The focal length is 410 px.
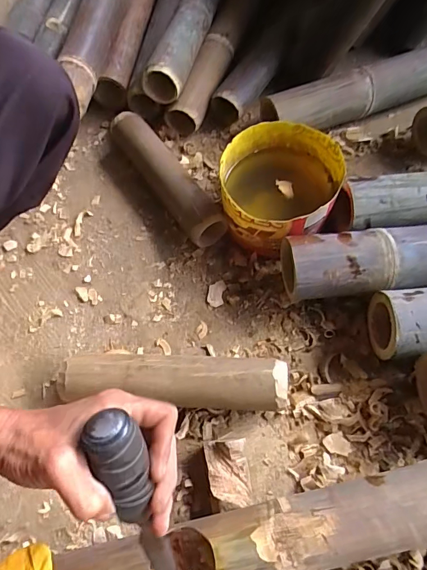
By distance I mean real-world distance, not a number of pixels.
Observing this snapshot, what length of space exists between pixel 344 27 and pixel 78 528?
2.313 feet

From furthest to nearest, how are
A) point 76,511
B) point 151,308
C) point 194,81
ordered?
point 194,81, point 151,308, point 76,511

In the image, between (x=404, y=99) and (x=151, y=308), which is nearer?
(x=151, y=308)

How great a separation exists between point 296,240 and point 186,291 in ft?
0.519

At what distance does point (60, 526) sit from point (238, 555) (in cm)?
20.3

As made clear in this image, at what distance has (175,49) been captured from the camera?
0.556 meters

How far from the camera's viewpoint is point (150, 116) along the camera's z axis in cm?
63.9

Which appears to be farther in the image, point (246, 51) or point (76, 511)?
point (246, 51)

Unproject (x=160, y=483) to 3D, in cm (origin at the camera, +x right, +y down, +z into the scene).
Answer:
(-3.5, 13.1, 26.9)

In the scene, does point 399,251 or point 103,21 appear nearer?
point 399,251

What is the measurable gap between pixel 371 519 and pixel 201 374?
19.7cm

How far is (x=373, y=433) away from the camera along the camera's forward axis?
1.484 feet

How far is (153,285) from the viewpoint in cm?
53.9

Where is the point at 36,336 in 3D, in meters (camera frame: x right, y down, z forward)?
(-0.225, 0.066, 0.519)

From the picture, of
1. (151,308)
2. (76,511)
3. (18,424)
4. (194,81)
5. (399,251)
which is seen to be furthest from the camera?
(194,81)

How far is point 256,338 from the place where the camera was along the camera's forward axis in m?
0.509

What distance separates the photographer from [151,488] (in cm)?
26.8

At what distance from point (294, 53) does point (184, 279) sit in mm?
372

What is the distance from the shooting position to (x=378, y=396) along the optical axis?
46.3 centimetres

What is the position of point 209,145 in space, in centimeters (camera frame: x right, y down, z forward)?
(-0.6, -21.5, 62.8)

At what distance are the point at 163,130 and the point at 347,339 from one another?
1.349 ft

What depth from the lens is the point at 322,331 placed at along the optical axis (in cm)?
50.4

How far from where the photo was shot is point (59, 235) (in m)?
0.577
